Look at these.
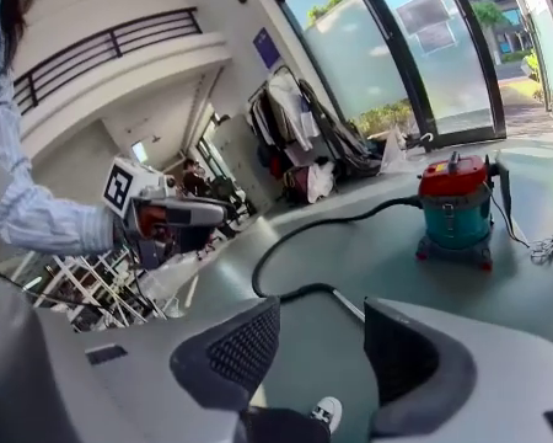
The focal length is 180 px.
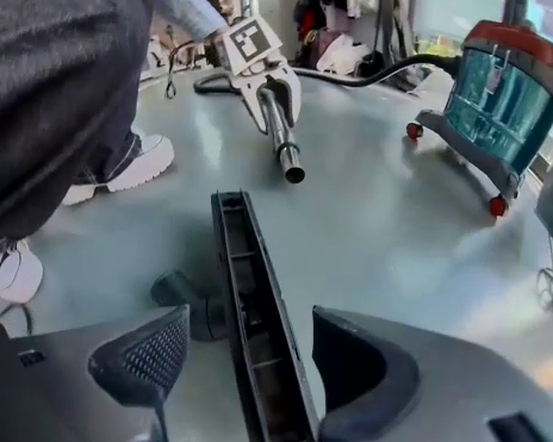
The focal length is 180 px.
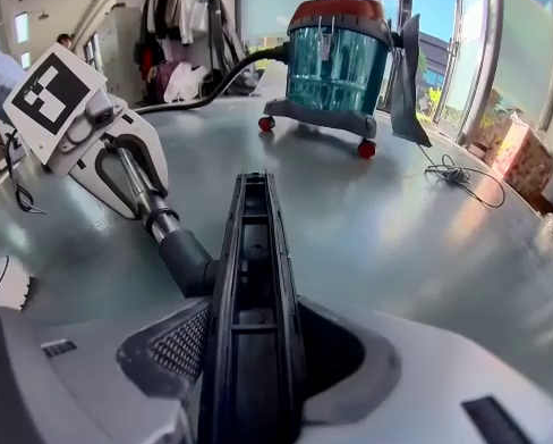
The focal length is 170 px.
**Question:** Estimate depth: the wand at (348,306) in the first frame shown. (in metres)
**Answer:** Estimated at 0.81 m.

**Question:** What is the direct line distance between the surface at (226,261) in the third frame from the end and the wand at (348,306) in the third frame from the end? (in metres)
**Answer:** About 1.73 m.

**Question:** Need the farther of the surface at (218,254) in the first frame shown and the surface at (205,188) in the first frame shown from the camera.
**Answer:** The surface at (205,188) in the first frame shown is the farther one.

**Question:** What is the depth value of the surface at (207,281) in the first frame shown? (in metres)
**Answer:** Roughly 2.12 m.

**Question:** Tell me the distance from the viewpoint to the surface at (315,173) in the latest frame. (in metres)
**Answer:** Approximately 0.37 m.

